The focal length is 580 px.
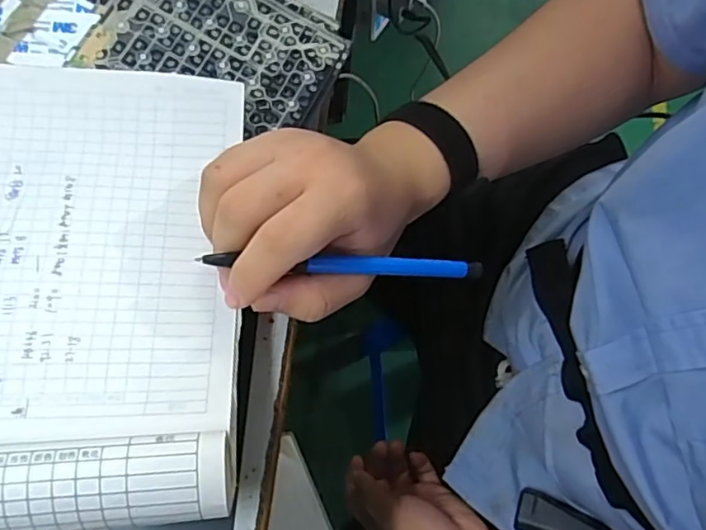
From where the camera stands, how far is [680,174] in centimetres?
28.8

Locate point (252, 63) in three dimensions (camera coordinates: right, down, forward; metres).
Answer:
(-0.057, -0.114, 0.330)

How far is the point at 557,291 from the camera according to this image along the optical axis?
449mm

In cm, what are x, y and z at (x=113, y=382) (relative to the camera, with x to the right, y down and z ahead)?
(-10.6, 5.2, 25.7)

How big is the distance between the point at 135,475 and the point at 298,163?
143 mm

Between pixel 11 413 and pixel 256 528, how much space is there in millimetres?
122

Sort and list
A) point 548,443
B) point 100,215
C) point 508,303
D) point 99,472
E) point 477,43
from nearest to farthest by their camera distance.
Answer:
point 99,472 < point 100,215 < point 548,443 < point 508,303 < point 477,43

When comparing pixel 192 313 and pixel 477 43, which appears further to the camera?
pixel 477 43

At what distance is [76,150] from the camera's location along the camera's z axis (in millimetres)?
298

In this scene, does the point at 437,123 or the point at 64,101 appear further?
the point at 437,123

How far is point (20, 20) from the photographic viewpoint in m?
0.31

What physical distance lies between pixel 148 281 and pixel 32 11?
0.17 metres

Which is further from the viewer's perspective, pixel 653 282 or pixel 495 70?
pixel 495 70

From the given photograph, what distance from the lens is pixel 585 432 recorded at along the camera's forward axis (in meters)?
0.42

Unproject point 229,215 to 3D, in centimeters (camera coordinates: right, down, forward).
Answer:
(-5.3, -2.1, 24.8)

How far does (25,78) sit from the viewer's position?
0.985 ft

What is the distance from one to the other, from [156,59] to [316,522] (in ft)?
1.12

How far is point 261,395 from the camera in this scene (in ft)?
0.98

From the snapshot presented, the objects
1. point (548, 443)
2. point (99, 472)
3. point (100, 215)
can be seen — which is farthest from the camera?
point (548, 443)

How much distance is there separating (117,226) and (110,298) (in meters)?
0.04

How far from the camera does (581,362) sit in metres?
0.37

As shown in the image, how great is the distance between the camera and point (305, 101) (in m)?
0.33

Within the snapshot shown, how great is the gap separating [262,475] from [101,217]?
0.491 ft
